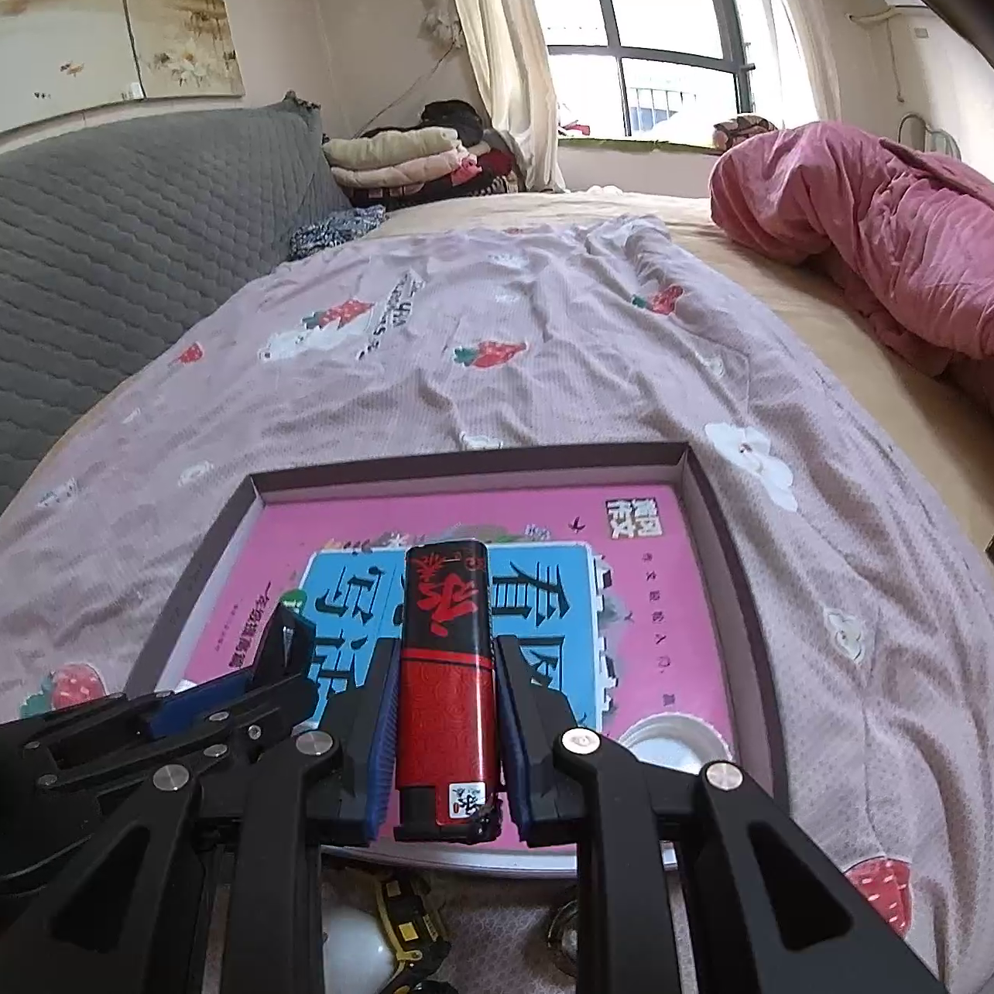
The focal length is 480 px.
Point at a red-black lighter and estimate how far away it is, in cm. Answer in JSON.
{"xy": [447, 779], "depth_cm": 8.9}
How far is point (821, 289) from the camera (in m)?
0.523
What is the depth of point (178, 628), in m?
0.245
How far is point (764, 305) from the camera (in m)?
0.476
